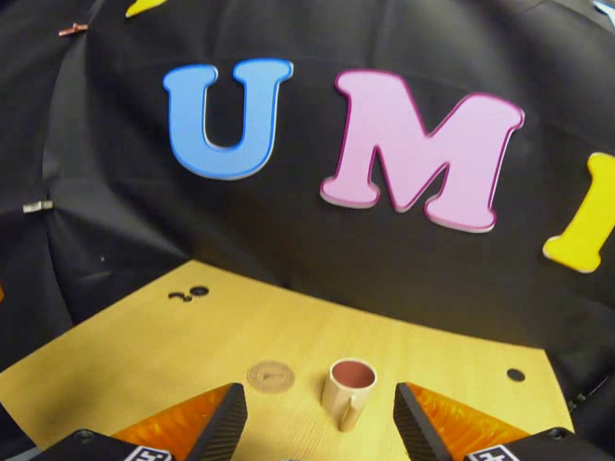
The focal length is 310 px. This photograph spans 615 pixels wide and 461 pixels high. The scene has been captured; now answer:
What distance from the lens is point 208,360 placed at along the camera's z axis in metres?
0.531

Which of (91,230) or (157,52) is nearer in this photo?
(157,52)

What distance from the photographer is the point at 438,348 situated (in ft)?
2.097

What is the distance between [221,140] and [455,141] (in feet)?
1.514

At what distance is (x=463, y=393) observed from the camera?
1.567ft

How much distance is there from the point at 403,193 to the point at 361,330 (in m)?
0.406

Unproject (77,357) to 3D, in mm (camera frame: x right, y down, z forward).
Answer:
(-493, 287, 436)

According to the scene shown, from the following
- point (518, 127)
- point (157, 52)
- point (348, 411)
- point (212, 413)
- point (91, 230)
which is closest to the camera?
point (212, 413)

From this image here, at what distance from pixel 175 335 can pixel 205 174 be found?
416 mm

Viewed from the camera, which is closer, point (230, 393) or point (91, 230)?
point (230, 393)

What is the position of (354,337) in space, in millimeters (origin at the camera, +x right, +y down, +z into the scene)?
(113, 292, 673)

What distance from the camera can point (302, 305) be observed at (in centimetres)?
80.0

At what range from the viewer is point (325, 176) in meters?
0.567

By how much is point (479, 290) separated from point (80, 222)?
109.4cm

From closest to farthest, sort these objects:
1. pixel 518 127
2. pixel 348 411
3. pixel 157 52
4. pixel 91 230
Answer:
pixel 348 411, pixel 518 127, pixel 157 52, pixel 91 230

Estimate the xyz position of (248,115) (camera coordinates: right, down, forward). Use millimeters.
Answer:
(-119, -261, 552)

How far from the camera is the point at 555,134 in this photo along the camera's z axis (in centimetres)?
39.6

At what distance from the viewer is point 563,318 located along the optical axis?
511mm

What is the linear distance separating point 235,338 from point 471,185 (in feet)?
2.007

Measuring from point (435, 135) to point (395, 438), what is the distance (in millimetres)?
607

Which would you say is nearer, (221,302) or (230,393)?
(230,393)

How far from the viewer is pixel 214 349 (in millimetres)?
570

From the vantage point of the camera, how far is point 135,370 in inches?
17.97
